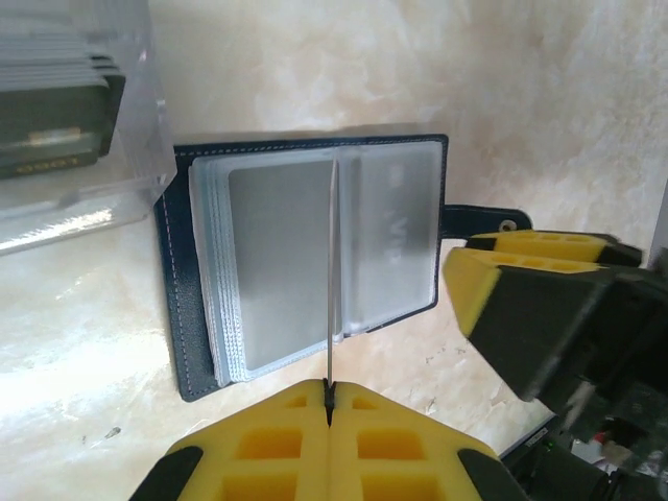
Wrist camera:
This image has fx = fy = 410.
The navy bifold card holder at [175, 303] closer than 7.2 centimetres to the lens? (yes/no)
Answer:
No.
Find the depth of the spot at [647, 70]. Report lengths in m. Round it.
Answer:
That's 0.41 metres.
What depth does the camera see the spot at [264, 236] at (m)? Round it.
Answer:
Approximately 0.17 metres.
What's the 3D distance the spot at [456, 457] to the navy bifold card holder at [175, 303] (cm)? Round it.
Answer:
The distance is about 12 centimetres.
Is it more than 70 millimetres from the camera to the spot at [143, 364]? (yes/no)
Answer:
Yes.
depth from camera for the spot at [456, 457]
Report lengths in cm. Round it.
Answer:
Depth: 6 centimetres.
